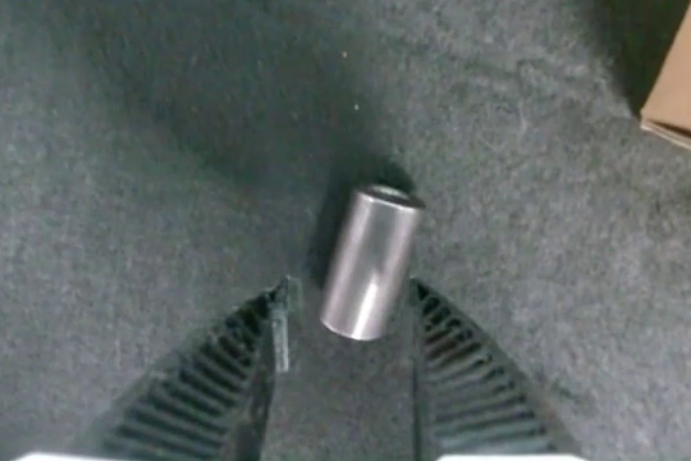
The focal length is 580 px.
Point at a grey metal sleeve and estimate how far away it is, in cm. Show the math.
Pixel: (370, 259)
Endpoints: (347, 337), (393, 188)
Size in the image = sqrt((393 - 347)**2 + (337 - 188)**2) = 156 px
Real size ~ 3.8 cm
Depth = focal length * real size / size in the image = 580 * 3.8 / 156 = 14.1 cm
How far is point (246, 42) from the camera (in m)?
0.139
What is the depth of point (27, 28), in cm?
14.5
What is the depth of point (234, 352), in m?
0.109
